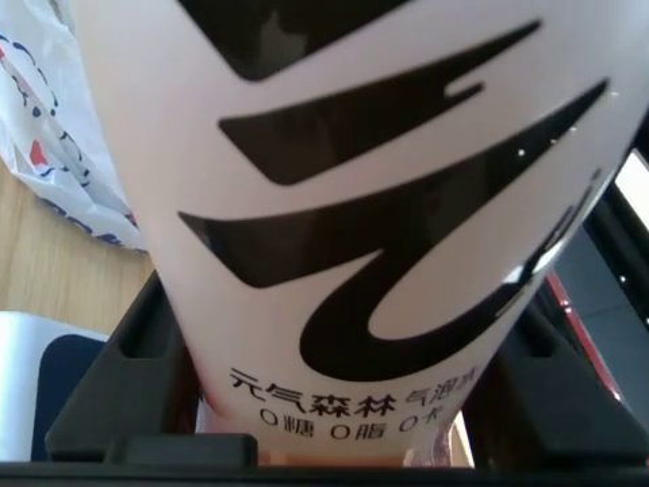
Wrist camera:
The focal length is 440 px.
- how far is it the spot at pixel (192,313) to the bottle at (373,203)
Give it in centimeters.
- 3.5 cm
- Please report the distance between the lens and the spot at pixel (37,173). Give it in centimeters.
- 18.5 cm
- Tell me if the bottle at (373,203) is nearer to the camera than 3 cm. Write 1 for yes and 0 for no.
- 0
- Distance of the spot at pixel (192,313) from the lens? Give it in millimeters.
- 66 mm
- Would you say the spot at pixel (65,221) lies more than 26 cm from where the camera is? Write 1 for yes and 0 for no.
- 0
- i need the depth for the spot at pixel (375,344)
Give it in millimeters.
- 62 mm
